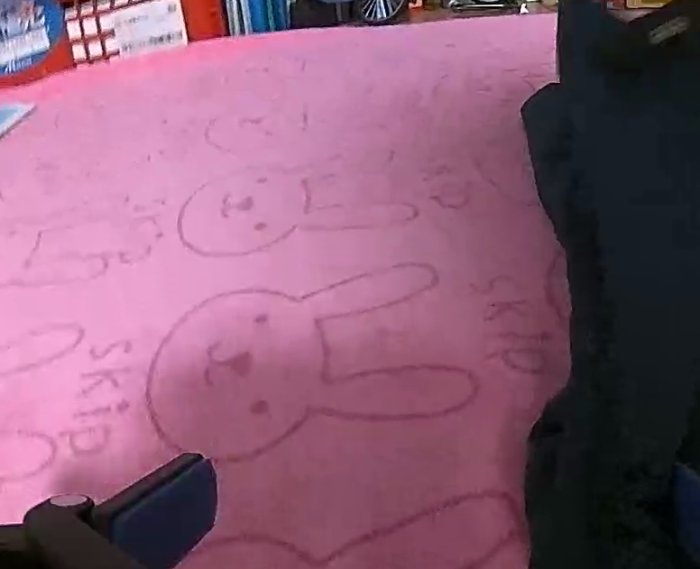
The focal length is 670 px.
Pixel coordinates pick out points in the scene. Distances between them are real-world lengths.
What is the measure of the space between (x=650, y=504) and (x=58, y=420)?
17.0 centimetres

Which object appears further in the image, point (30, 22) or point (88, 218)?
point (30, 22)

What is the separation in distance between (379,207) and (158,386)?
11.8 cm

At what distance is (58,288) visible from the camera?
0.26 m

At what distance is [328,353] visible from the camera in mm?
207

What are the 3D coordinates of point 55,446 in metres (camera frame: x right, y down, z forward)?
(-0.090, 0.048, 0.187)

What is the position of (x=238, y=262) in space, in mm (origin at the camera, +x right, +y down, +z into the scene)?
(-42, -8, 253)

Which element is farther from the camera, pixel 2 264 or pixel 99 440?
pixel 2 264

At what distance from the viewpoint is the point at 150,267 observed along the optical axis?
259mm

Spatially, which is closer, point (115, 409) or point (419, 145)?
point (115, 409)

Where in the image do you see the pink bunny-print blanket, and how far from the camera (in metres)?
[262,274], 0.246 metres

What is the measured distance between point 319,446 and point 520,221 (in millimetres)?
128

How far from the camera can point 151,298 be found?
24.3cm

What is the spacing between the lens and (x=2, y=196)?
1.109ft

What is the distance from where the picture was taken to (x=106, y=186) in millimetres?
326

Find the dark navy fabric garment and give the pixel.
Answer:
[658,292]

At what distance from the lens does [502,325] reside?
208mm

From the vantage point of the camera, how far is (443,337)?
207mm

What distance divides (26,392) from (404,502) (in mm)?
133
